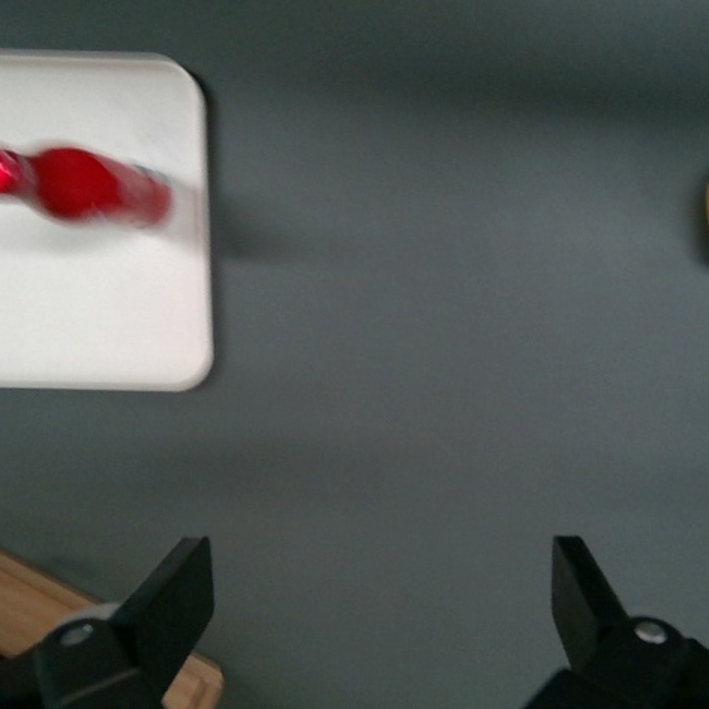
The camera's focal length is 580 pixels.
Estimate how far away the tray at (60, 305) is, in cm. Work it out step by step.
True size ≈ 27.4 cm
Opposite edges: (69, 54), (69, 388)
Size in the image = 388 − 54 = 334 px
Depth = focal length × true size / size in the image = 580 × 27.4 / 334 = 47.6 cm
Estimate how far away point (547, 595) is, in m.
0.549
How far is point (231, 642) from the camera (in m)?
0.545
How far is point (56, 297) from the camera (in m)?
0.486
